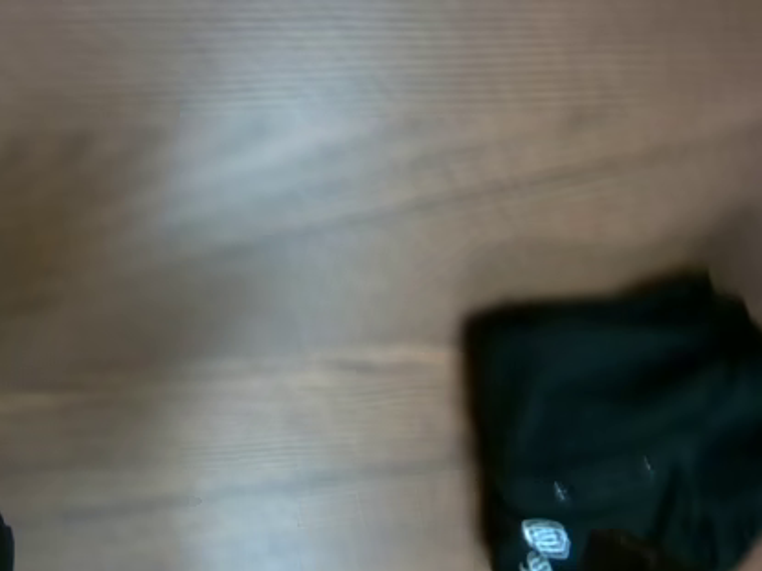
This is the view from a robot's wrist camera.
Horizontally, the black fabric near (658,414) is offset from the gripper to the right.
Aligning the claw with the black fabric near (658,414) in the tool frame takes 192 millimeters to the right and 107 millimeters down.
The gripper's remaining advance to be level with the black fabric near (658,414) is 195 millimeters.
